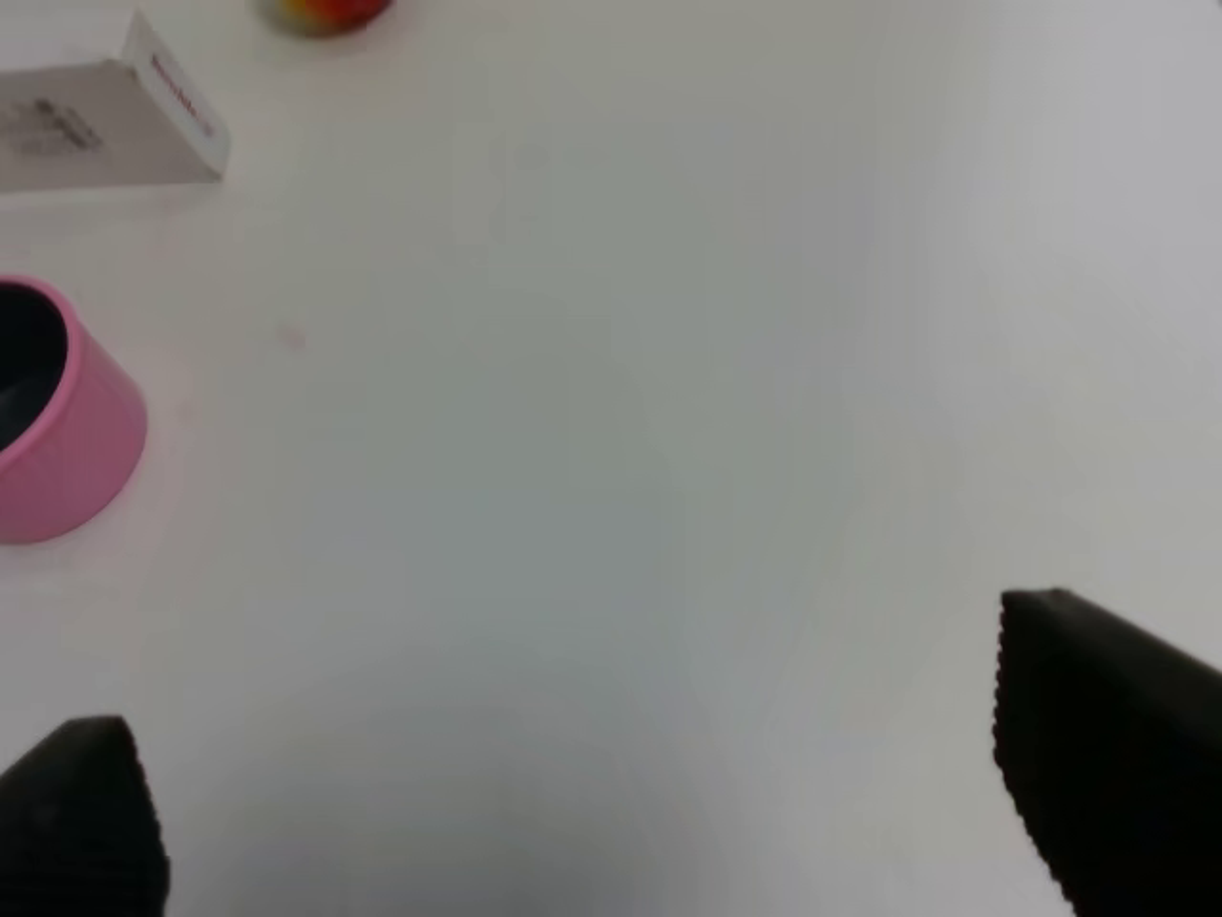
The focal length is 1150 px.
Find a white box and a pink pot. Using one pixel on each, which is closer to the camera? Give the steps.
White box: pixel (100, 106), depth: about 43.7 cm
Pink pot: pixel (73, 419), depth: about 37.7 cm
Comparison: 37.7 < 43.7
Closer: pink pot
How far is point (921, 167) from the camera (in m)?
0.428
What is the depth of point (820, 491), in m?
0.363
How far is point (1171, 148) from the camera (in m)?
0.413
